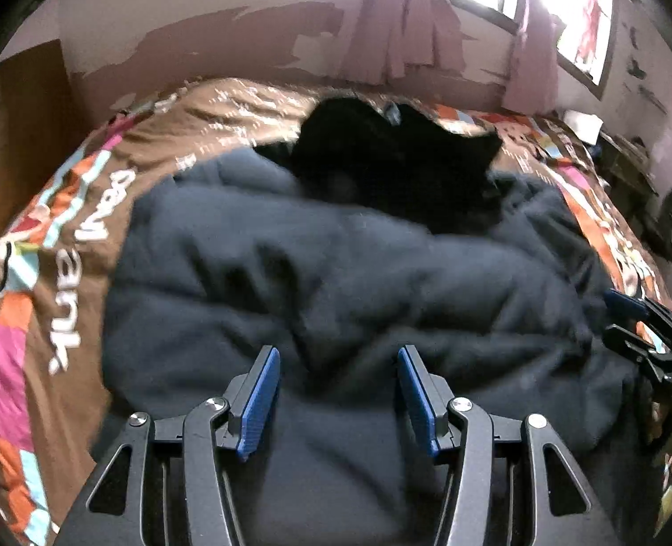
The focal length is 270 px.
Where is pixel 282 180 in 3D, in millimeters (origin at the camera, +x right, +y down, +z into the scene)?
(-44, -77, 214)

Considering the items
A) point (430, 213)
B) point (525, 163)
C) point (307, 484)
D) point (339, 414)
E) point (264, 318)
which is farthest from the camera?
point (525, 163)

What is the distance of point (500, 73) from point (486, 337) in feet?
4.06

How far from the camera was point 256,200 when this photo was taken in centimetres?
18.2

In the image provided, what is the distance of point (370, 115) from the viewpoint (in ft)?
0.66

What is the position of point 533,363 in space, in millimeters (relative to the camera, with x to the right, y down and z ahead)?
(107, 48, 112)

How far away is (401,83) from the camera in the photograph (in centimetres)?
73.1

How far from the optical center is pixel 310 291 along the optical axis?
133mm

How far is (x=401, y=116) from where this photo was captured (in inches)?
8.59

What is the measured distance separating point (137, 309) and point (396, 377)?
0.449 feet

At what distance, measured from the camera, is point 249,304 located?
13.0cm

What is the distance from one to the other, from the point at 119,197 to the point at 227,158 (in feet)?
0.80

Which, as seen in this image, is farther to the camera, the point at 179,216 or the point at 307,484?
the point at 179,216

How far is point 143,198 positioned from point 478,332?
256 millimetres

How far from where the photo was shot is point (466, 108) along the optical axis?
2.817 feet

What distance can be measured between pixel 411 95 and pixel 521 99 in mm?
562

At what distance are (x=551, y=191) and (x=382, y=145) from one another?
0.837 feet

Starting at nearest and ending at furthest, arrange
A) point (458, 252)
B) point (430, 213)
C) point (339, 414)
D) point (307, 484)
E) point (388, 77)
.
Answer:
point (307, 484)
point (339, 414)
point (458, 252)
point (430, 213)
point (388, 77)

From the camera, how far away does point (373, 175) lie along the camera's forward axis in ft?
0.76

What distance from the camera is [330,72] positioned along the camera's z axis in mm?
724

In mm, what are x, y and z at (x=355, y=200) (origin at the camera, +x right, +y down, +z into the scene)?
(16, -60, 221)

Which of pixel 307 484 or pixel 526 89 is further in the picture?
pixel 526 89

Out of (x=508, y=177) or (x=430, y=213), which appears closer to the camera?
(x=430, y=213)
